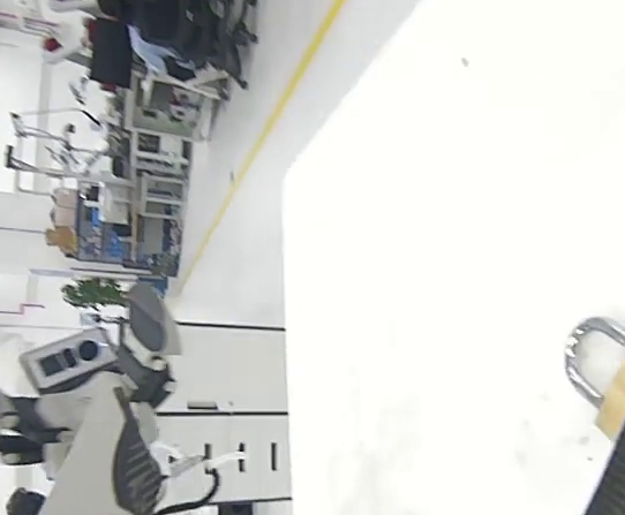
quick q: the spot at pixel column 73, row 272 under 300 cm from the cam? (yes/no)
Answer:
No.
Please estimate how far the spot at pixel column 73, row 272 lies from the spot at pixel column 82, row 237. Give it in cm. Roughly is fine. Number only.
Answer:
50
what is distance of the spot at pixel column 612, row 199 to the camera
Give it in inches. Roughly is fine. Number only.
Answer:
10
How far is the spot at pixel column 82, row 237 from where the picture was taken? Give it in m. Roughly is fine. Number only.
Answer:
6.83
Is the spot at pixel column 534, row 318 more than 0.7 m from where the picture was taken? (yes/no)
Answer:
No.
